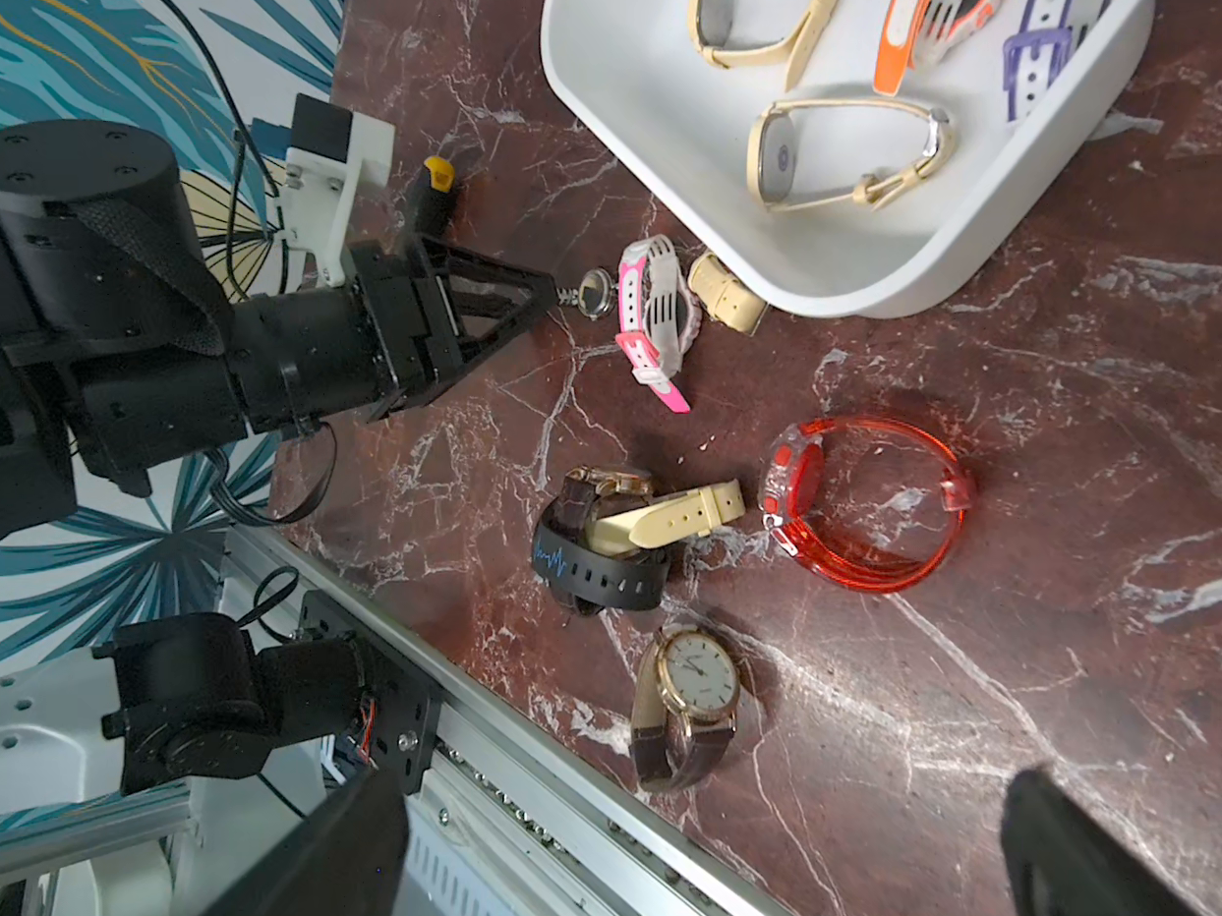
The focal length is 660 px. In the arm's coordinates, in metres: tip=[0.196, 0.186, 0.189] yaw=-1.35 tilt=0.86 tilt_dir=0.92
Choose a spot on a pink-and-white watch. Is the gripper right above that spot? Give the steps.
Pink-and-white watch: at (651, 339)
Going straight down, the gripper lands at: (997, 647)
Gap right in the image ≈ -0.134 m
Gap up in the image ≈ 0.120 m
Image right, in the arm's axes = (cos(yaw), sin(yaw)) = (cos(-1.35), sin(-1.35)) = (0.219, -0.976)
Image up, in the arm's axes = (-sin(yaw), cos(yaw)) = (0.976, 0.219)
Move = gap right * image right + gap up * image up = -0.134 * (0.219, -0.976) + 0.120 * (0.976, 0.219) = (0.088, 0.157) m
New position = tip + move = (0.196, 0.186) + (0.088, 0.157) = (0.284, 0.343) m
Distance to move = sqrt(0.088^2 + 0.157^2) = 0.180 m
Lined up (within 0.02 m)? 0.180 >= 0.02, so no
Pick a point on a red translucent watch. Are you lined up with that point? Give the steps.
Red translucent watch: at (795, 466)
Going straight down, the gripper lands at: (997, 647)
Gap right in the image ≈ -0.061 m
Gap up in the image ≈ 0.061 m
Image right, in the arm's axes = (cos(yaw), sin(yaw)) = (cos(-1.35), sin(-1.35)) = (0.219, -0.976)
Image up, in the arm's axes = (-sin(yaw), cos(yaw)) = (0.976, 0.219)
Move = gap right * image right + gap up * image up = -0.061 * (0.219, -0.976) + 0.061 * (0.976, 0.219) = (0.046, 0.073) m
New position = tip + move = (0.196, 0.186) + (0.046, 0.073) = (0.242, 0.259) m
Distance to move = sqrt(0.046^2 + 0.073^2) = 0.086 m
Lined up (within 0.02 m)? 0.086 >= 0.02, so no
